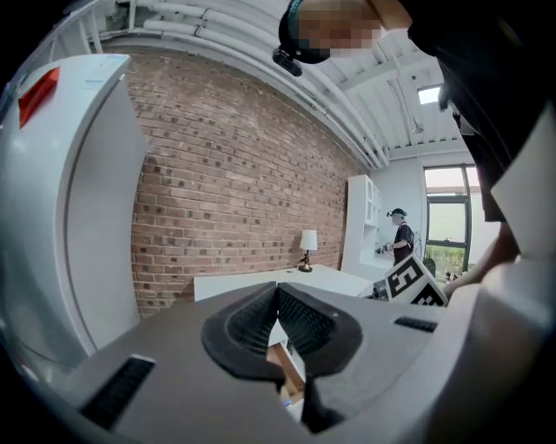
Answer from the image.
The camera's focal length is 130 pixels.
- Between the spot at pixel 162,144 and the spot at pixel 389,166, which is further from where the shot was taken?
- The spot at pixel 389,166.
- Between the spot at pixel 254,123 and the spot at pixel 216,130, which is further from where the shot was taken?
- The spot at pixel 254,123.
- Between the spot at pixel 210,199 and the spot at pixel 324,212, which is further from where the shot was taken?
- The spot at pixel 324,212.
